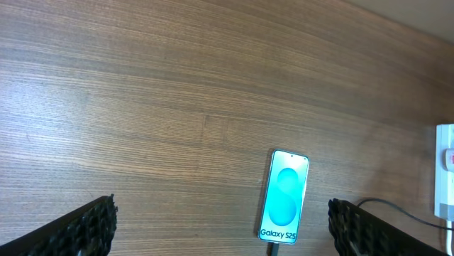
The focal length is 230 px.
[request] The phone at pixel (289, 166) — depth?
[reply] About 0.389 metres.
